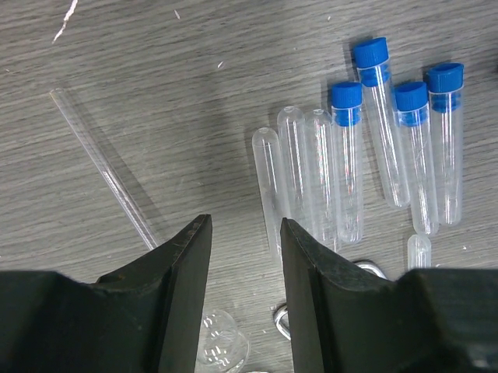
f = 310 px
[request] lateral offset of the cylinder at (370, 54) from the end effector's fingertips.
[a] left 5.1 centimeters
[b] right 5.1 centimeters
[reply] [b]
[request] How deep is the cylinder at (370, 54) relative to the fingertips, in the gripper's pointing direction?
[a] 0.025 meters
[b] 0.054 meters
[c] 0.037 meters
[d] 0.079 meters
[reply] [c]
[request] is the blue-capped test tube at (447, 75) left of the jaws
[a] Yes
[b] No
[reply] [b]
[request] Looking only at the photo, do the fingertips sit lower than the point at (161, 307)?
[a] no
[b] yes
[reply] [a]
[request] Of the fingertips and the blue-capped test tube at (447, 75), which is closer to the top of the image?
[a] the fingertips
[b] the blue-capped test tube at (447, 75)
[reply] [b]
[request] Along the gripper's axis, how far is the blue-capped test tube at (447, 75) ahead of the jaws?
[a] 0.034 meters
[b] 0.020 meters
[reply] [a]
